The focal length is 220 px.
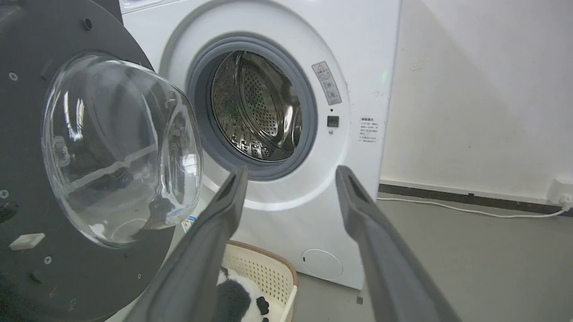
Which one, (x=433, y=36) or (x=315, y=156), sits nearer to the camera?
(x=315, y=156)

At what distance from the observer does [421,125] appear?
0.828 metres

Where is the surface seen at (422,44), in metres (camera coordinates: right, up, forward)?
(0.461, 0.381, 0.726)

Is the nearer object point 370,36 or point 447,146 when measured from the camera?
point 370,36

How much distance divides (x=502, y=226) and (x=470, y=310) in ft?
1.380

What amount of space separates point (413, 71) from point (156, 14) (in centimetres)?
79.2

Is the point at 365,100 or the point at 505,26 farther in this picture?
the point at 505,26

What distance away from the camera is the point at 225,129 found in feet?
2.222

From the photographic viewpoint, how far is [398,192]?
959 mm

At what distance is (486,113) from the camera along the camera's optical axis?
0.738m

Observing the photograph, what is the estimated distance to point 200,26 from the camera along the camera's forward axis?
0.454 meters

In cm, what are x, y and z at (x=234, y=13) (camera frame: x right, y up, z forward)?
(-9.8, 27.7, 41.7)

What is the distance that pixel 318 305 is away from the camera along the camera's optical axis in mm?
573

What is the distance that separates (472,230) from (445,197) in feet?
0.543

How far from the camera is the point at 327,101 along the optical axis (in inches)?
16.48

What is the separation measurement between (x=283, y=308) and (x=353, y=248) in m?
0.232

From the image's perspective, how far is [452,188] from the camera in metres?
0.872

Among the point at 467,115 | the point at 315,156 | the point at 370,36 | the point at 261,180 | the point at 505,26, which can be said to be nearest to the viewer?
the point at 370,36

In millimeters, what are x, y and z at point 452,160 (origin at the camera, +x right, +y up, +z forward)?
(645, -11, 837)

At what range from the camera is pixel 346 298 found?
1.917 feet

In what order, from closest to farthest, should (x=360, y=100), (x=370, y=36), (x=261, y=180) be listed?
(x=370, y=36), (x=360, y=100), (x=261, y=180)

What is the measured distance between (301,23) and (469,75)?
0.681m

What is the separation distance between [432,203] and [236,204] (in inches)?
40.90
